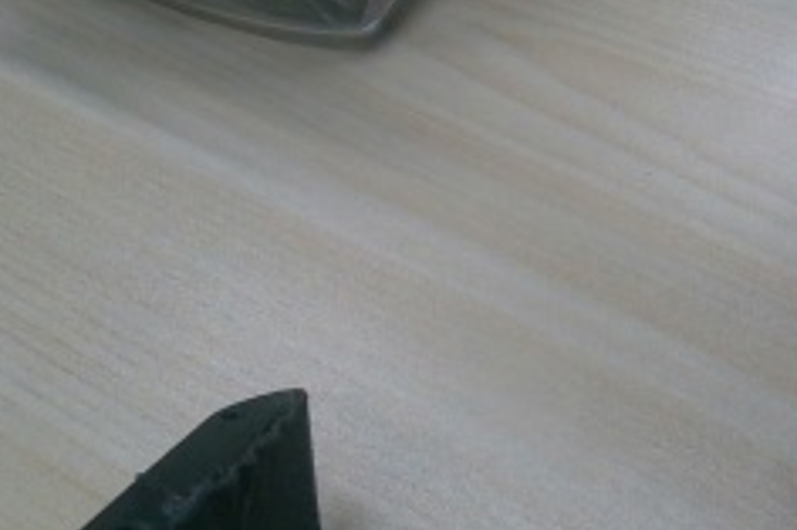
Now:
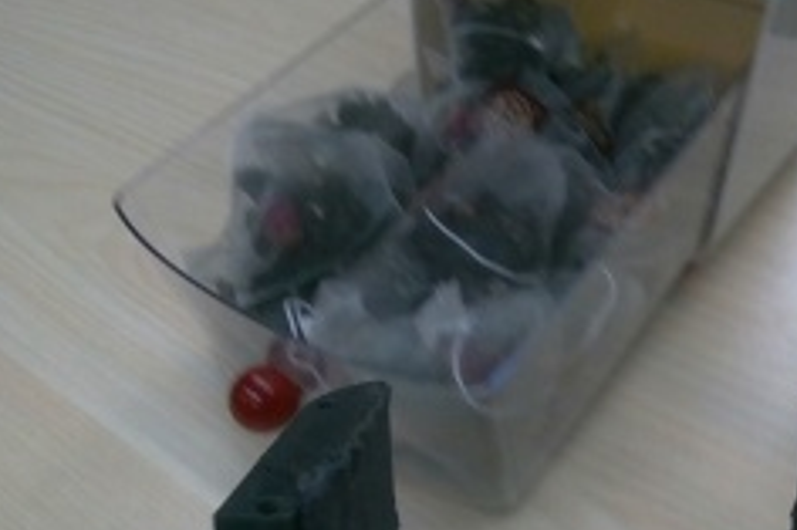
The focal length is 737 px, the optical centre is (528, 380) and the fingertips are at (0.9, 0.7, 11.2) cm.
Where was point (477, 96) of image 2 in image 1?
out of view
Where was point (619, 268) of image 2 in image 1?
out of view
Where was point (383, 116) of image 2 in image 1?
out of view
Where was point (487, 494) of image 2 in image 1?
[339, 24]
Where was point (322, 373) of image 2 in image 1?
out of view
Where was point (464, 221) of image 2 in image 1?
out of view
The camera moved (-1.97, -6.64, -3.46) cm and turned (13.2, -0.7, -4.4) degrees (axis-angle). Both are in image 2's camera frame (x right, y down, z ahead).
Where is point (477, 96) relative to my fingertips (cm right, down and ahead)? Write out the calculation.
Match in image 1: out of view, so can't triangulate
Depth: about 22.4 cm
Right of the camera = (x - centre x) * depth / focal length = (477 - 528) * 22.4 / 737 = -1.6 cm
Down from the camera = (y - centre y) * depth / focal length = (96 - 380) * 22.4 / 737 = -8.6 cm
Offset = (right, down, depth) - fingertips = (-1.6, -8.6, 22.4) - (0.9, 0.7, 11.2) = (-2.5, -9.3, 11.2) cm
Between the fingers? no
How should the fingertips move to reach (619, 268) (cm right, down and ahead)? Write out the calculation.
Match in image 1: out of view, so can't triangulate
Depth: about 19.1 cm
Right of the camera = (x - centre x) * depth / focal length = (619 - 528) * 19.1 / 737 = 2.4 cm
Down from the camera = (y - centre y) * depth / focal length = (268 - 380) * 19.1 / 737 = -2.9 cm
Offset = (right, down, depth) - fingertips = (2.4, -2.9, 19.1) - (0.9, 0.7, 11.2) = (1.5, -3.6, 7.9) cm
Between the fingers? no
